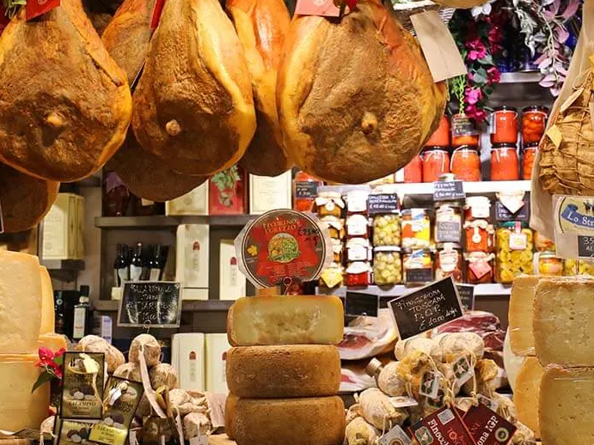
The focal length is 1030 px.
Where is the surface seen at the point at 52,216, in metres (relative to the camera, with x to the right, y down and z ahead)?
(-1.26, -0.03, 5.33)

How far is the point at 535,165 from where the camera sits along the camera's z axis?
7.58 feet

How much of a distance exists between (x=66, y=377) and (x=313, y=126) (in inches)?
29.4

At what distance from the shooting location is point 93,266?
559 centimetres

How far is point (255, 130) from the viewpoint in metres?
2.35

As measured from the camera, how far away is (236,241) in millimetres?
2513

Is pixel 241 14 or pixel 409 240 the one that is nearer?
pixel 241 14

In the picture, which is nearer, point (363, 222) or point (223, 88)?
point (223, 88)

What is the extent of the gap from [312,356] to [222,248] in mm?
2784

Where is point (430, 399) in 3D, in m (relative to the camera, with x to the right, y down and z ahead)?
(0.28, 0.38, 2.19)

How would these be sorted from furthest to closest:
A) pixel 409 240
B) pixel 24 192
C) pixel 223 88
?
pixel 409 240
pixel 24 192
pixel 223 88

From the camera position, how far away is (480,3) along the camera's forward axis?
7.21ft

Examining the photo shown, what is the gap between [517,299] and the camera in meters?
2.58

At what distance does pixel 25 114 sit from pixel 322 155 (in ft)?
2.12

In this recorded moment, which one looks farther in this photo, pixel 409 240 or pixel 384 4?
pixel 409 240

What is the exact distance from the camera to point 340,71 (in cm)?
215

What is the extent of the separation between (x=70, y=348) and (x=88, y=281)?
313 centimetres

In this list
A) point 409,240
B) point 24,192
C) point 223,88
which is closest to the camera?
point 223,88

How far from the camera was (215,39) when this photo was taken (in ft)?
7.18

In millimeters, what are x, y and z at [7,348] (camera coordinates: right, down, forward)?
(-650, 282, 2348)

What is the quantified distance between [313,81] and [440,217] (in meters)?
2.74

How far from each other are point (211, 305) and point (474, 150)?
147 cm

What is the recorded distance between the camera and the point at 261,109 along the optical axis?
2.25 metres
